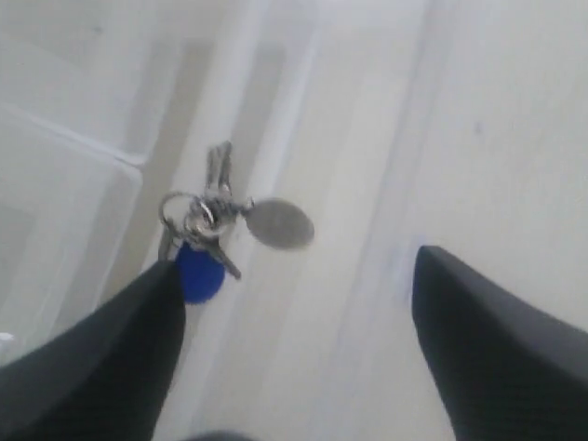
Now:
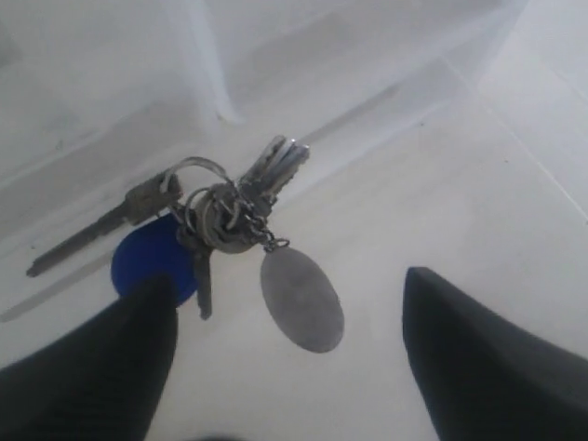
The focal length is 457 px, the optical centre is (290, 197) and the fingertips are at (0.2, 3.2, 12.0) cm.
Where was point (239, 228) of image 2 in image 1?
[220, 215]
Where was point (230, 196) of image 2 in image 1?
[202, 202]
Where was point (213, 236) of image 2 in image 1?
[209, 232]
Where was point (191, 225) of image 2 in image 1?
[194, 236]
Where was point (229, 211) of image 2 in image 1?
[207, 210]
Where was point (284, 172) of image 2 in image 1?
[225, 167]
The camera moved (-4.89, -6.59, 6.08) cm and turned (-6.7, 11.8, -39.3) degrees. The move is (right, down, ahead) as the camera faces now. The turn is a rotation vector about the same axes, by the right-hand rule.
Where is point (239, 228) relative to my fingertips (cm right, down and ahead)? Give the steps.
Same point in image 1: (220, 215)
Lens distortion: small
Corrected for the turn = (220, 215) rotated by (6.7, -11.8, 39.3) degrees = (149, 81)
Disparity in y = 81 − 228 = -147 px
Pixels from centre = 81 − 197 = -116 px
Depth = (focal length × move down − pixels from centre × move ahead) / disparity = (457 × (-6.59) − (-116) × 6.08) / (-147) = (-3011.63 − (-705.28)) / (-147) = -2306.35 / (-147) = 15.7 cm
Right of the camera = (x − centre x) × depth / focal length = (239 − 290) × 15.7 / 457 = -1.8 cm
Down from the camera = (y − centre y) × depth / focal length = (228 − 197) × 15.7 / 457 = 1.1 cm
Offset = (right, down, depth) − fingertips = (-1.8, 1.1, 15.7) − (0.2, 3.2, 12.0) = (-2.0, -2.1, 3.7) cm
Would closing now pinch that exact spot? no
